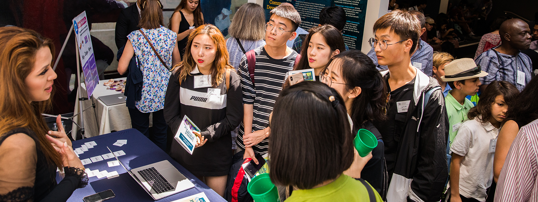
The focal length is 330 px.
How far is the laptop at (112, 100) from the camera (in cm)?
378.2
